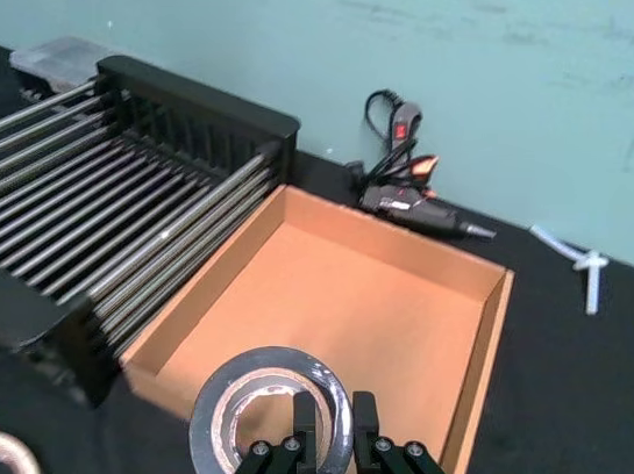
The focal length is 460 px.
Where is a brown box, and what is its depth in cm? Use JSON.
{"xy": [399, 309], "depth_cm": 36.3}
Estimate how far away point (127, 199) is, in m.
0.407
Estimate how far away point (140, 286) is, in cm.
28.9
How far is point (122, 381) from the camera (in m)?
0.300
